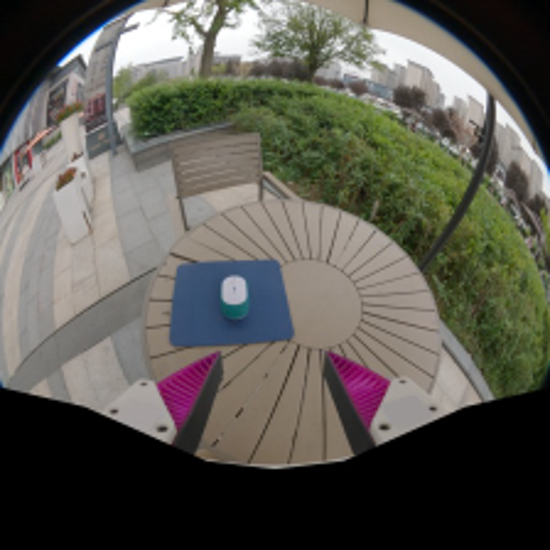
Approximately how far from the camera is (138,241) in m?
1.453

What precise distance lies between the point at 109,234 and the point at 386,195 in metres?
2.478

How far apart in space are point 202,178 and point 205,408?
105.9 centimetres

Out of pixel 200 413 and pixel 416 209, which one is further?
pixel 416 209

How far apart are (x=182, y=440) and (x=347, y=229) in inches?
27.58

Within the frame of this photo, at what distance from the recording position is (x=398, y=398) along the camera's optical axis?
0.258 feet

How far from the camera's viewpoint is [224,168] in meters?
0.975

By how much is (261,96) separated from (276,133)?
59.47 inches

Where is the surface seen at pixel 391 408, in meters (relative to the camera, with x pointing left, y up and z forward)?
(-0.053, -0.062, 0.072)

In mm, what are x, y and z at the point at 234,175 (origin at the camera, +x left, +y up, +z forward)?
(211, 512, 1021)

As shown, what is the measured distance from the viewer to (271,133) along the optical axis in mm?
2066

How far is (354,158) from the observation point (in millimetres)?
1673

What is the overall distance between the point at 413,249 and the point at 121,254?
2.353m

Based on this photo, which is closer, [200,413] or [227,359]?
[200,413]

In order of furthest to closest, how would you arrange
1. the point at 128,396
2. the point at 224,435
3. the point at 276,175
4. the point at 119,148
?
the point at 119,148
the point at 276,175
the point at 224,435
the point at 128,396

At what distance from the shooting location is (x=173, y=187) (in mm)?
1942

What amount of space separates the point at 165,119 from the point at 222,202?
76.99 inches

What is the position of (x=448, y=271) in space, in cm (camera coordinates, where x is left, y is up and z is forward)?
(-140.4, 2.3, 131.7)

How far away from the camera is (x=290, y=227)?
25.14 inches

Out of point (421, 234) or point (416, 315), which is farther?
point (421, 234)

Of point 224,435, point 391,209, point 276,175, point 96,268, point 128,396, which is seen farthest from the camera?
point 276,175

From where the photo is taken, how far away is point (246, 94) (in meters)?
2.509

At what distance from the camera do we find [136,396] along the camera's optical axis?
0.078m
